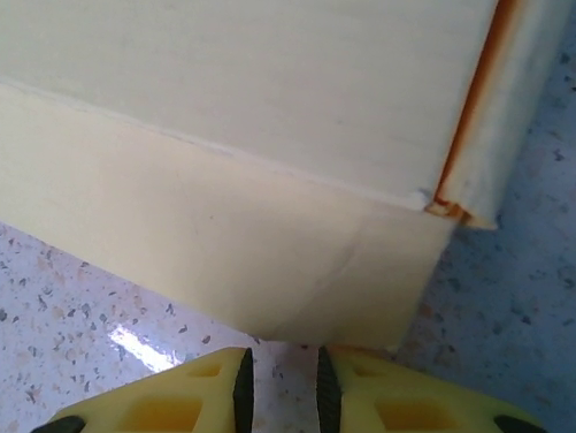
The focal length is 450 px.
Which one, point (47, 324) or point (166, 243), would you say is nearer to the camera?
point (166, 243)

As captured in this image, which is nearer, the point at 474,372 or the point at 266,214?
the point at 266,214

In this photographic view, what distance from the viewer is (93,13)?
71mm

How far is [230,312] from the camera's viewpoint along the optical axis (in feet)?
0.312

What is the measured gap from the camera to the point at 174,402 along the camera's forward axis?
0.070m

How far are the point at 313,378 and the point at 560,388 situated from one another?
4.8cm

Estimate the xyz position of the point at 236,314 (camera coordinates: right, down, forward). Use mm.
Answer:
(-11, 21, 95)

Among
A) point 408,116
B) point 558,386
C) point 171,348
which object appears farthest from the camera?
point 171,348

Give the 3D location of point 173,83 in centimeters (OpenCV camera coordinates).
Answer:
(-1.7, -2.0, 6.5)

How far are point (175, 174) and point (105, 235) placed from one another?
0.112 ft

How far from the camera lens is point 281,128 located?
6.0 cm

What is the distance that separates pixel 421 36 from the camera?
5.6cm

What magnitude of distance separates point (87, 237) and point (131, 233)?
0.017 metres

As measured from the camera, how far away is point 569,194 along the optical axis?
0.086 meters

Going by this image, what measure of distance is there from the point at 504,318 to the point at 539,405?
0.67 inches

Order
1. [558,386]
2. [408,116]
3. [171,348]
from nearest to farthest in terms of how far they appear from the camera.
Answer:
[408,116], [558,386], [171,348]

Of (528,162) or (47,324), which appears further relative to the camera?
(47,324)

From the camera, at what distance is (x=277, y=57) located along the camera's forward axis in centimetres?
6.1

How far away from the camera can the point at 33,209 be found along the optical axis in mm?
101

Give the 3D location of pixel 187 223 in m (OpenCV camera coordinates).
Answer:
(-0.017, 0.001, 0.078)

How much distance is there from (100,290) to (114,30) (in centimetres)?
7.2

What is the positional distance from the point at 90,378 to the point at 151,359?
0.020 meters

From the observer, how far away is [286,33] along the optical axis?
61mm
